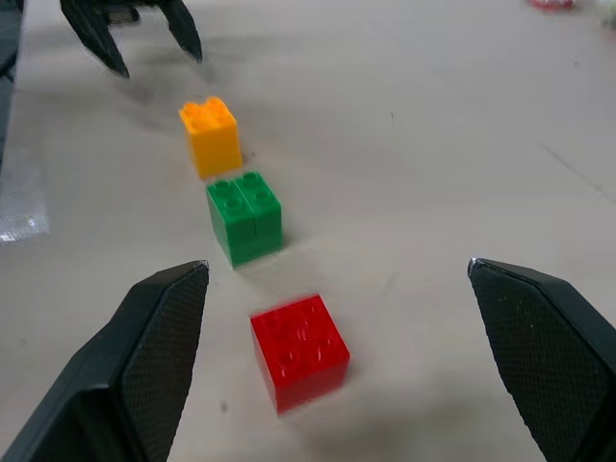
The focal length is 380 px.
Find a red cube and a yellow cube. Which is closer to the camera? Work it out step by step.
Red cube: pixel (302, 353), depth ≈ 14.1 cm
Yellow cube: pixel (213, 137), depth ≈ 23.3 cm
Compare the depths: 14.1 < 23.3
Closer: red cube
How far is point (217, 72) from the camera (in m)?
0.34
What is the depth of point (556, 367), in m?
0.07
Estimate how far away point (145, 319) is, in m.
0.07
